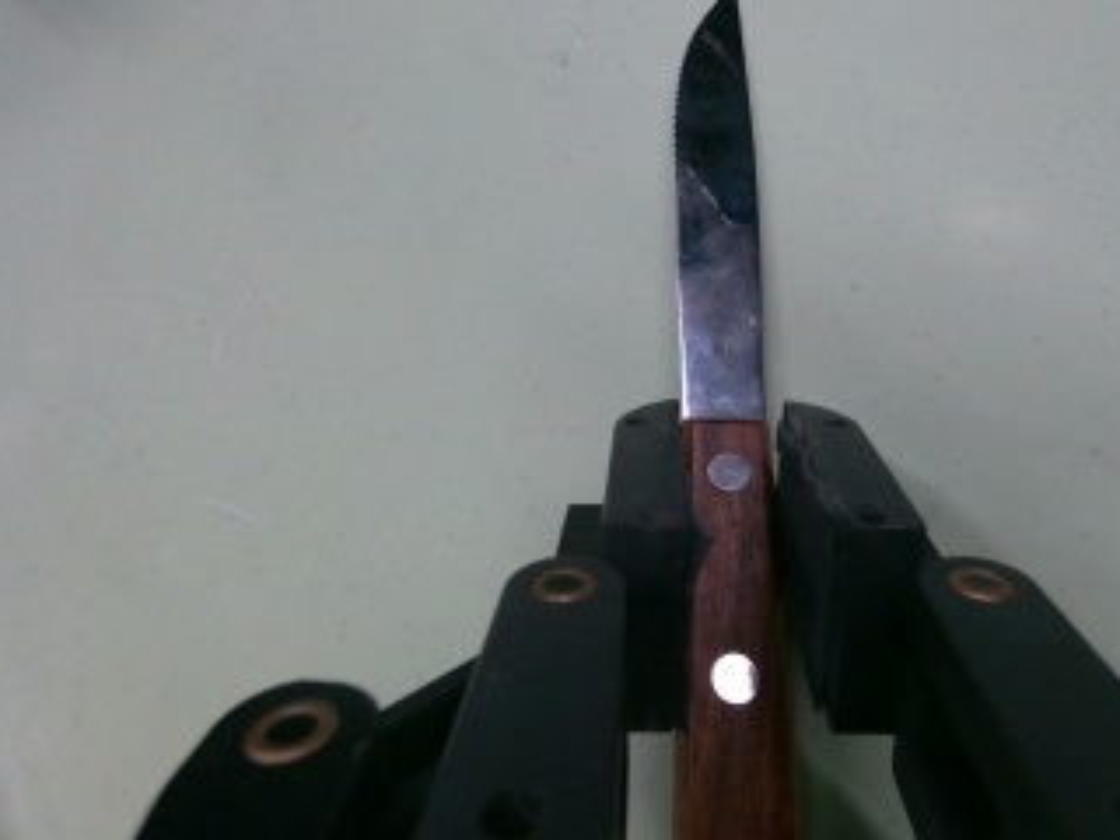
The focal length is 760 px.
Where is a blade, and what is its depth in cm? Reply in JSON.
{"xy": [715, 222], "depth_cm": 13.2}
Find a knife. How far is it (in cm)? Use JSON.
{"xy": [736, 775], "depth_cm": 7.6}
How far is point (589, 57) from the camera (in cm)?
16.7
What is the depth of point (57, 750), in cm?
12.5
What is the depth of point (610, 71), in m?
0.164
